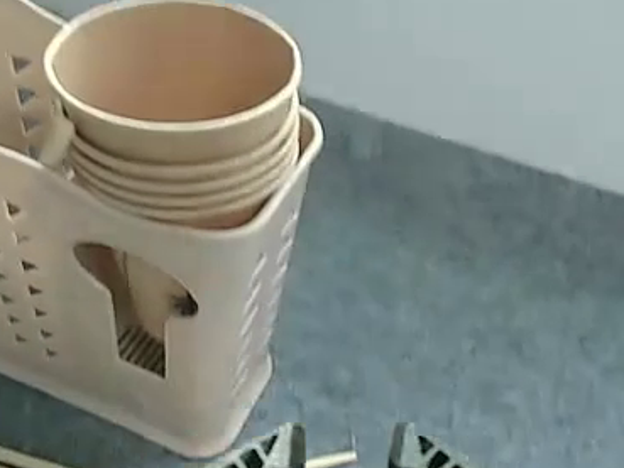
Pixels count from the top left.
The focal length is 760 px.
Operator: farther from camera: the spot at (x=476, y=308) than the spot at (x=213, y=43)? Write 1 for yes and 0 for no.
Robot: 1
Operator: In terms of depth, which comes first from the camera: the spot at (x=26, y=436) or the spot at (x=462, y=201)?
Robot: The spot at (x=26, y=436).
Operator: For my depth test, please say which of the spot at (x=575, y=409) and the spot at (x=27, y=347) is the farther object.
Robot: The spot at (x=575, y=409).
Operator: Give me the depth of the spot at (x=17, y=431). Give it in cm. Roughly is fine.
Robot: Around 34 cm.
